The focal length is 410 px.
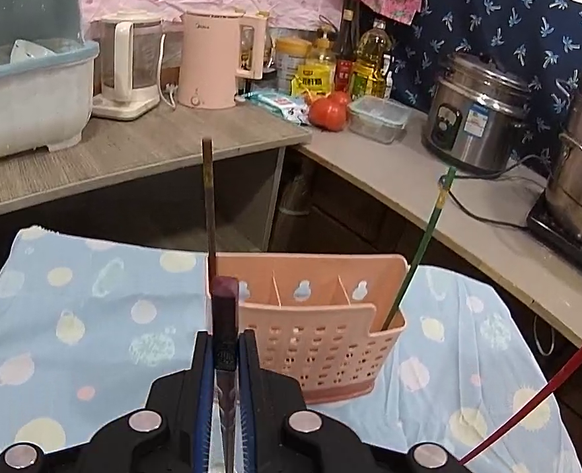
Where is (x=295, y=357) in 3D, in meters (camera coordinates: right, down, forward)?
(0.006, 0.108, 0.355)

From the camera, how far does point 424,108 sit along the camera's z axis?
4.395 ft

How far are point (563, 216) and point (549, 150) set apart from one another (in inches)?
16.41

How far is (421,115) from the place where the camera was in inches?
51.02

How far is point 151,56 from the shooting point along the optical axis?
0.791 meters

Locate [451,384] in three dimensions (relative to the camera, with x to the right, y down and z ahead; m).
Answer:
(0.202, 0.177, 0.449)

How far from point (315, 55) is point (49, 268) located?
892 mm

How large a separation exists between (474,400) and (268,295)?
287 millimetres

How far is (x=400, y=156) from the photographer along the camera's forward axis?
949 millimetres

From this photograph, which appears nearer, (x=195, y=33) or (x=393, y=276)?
(x=393, y=276)

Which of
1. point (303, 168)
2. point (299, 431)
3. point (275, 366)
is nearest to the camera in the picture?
point (299, 431)

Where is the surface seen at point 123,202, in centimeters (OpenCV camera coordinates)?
(-48.5, -10.1, 111.5)

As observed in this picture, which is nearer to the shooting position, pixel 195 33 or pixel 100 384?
pixel 100 384

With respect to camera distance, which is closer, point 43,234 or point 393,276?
point 393,276

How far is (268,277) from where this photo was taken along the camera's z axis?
14.85 inches

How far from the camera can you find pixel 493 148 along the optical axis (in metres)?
0.906

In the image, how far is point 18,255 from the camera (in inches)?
18.11

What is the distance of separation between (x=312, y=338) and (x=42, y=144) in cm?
58.9

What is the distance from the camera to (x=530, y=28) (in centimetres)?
90.4

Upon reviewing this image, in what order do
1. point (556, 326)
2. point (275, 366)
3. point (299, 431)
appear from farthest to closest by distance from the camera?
point (556, 326), point (275, 366), point (299, 431)

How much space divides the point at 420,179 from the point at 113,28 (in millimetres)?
726

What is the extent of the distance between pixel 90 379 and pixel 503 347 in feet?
1.707

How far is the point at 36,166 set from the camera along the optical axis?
0.586 meters
